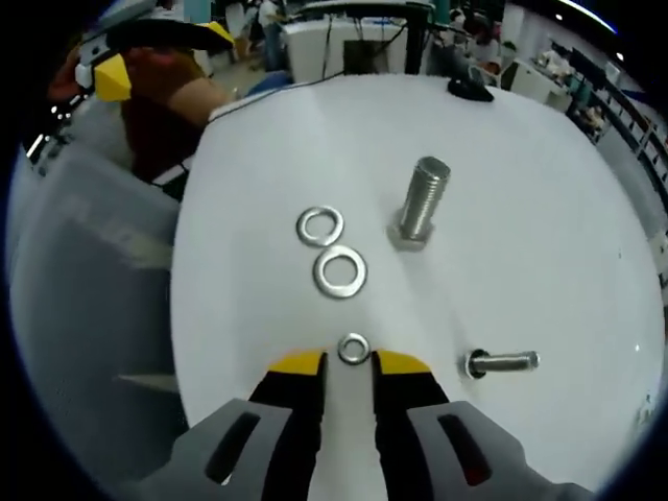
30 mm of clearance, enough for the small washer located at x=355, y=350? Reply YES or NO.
YES
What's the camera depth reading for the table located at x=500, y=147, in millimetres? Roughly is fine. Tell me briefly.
Looks like 210 mm.
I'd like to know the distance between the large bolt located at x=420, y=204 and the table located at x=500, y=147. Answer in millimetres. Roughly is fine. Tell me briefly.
Roughly 224 mm.
